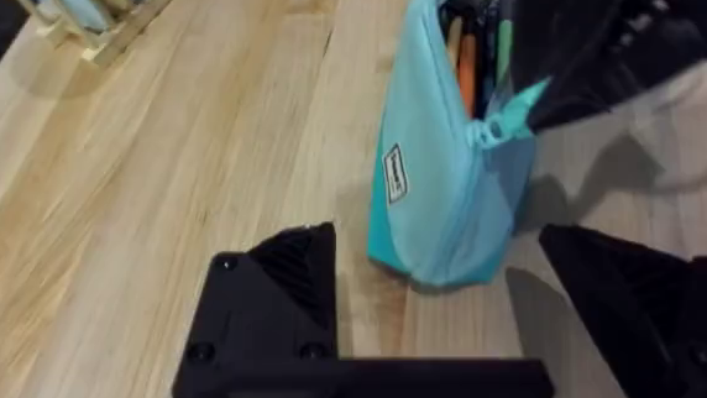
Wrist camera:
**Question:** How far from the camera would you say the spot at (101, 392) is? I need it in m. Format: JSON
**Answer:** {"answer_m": 0.267}

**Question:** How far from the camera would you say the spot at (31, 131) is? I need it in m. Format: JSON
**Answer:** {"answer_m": 0.372}

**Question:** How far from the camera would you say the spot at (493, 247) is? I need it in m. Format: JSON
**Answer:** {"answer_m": 0.240}

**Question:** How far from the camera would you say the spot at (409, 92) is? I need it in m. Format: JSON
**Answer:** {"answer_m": 0.213}

